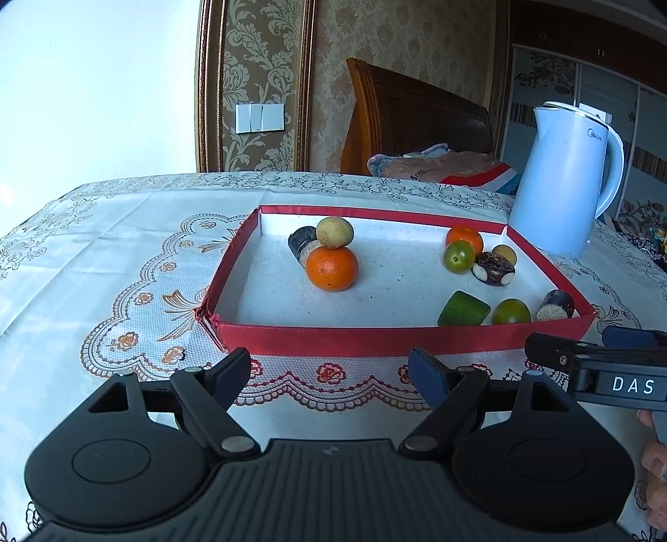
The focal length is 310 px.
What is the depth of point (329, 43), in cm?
95.0
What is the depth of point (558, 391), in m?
0.070
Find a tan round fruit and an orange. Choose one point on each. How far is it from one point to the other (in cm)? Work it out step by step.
Tan round fruit: pixel (334, 232), depth ≈ 24.6 cm
Orange: pixel (332, 268), depth ≈ 24.8 cm
Difference in the image plane ≈ 2.8 cm
Depth difference = 24.8 - 24.6 = 0.2 cm
Total distance = sqrt(difference in the image plane^2 + depth difference^2) = sqrt(2.8^2 + 0.2^2) = 2.8 cm
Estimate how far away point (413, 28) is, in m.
1.214
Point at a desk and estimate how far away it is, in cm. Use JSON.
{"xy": [104, 259], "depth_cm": 28.4}
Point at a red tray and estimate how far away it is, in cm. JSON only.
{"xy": [367, 340], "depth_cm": 19.0}
